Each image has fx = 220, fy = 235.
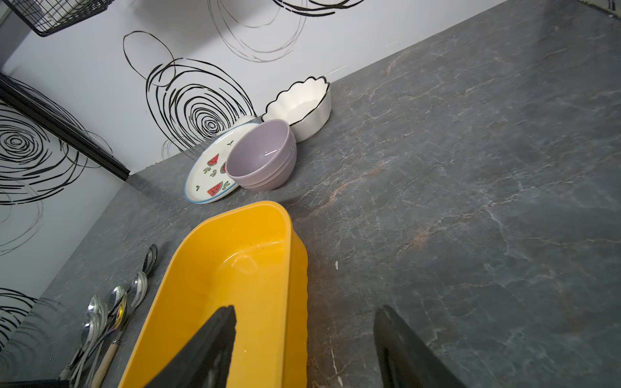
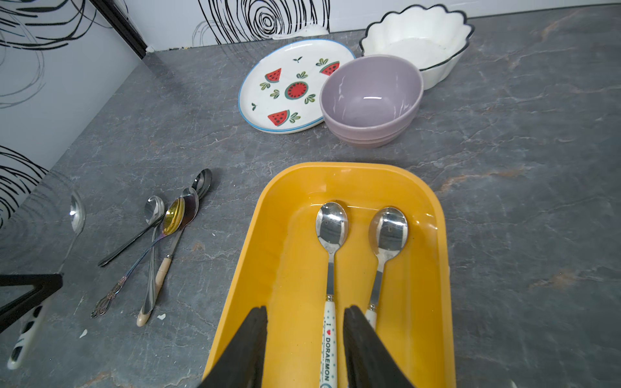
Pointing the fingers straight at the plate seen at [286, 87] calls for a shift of 3.6 centimeters left and 7.3 centimeters up.
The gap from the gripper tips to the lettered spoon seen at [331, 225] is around 14.6 centimeters.
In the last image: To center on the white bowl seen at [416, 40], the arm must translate right.
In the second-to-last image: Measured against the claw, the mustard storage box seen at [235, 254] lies left.
